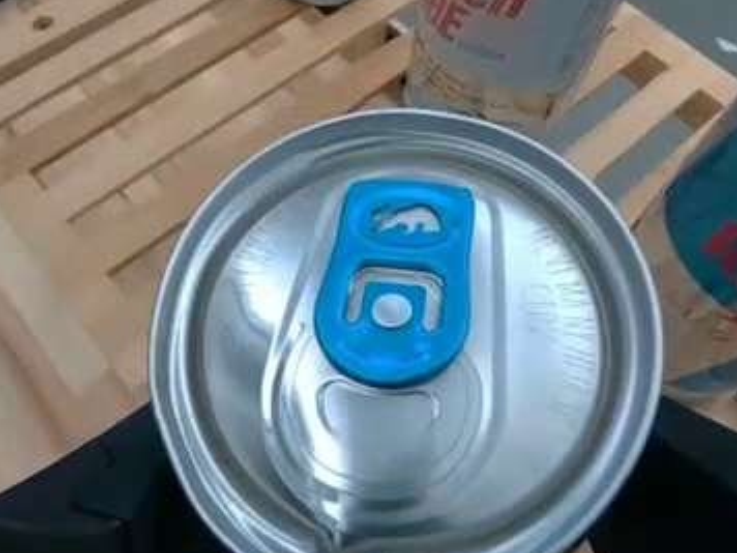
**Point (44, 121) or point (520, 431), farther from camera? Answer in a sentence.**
Between point (44, 121) and point (520, 431), the one lying at greater depth is point (44, 121).

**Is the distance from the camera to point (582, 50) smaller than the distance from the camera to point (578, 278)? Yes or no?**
no

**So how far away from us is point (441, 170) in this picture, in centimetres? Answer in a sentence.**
From the viewpoint of this photo, point (441, 170) is 7.5 centimeters away.

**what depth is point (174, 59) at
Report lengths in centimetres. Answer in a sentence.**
The distance between the lens and point (174, 59) is 26.1 centimeters.

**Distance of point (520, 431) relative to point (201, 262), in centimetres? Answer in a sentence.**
The estimated distance from point (520, 431) to point (201, 262) is 3.5 centimeters.

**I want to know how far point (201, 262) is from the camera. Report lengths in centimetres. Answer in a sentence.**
From the viewpoint of this photo, point (201, 262) is 6.8 centimeters away.

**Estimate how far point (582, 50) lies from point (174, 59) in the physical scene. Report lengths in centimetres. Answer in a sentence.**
Measured point to point, point (174, 59) and point (582, 50) are 15.6 centimeters apart.

